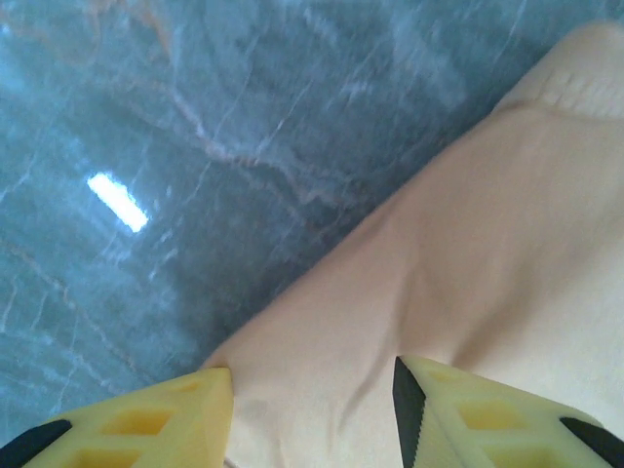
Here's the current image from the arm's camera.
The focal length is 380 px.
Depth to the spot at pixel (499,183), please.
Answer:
roughly 3.3 inches
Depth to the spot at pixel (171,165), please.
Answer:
roughly 3.3 inches
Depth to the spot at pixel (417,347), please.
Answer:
roughly 3.9 inches
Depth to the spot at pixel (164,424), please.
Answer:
roughly 2.6 inches
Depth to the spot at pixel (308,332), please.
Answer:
roughly 3.9 inches
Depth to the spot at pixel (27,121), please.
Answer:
roughly 3.2 inches
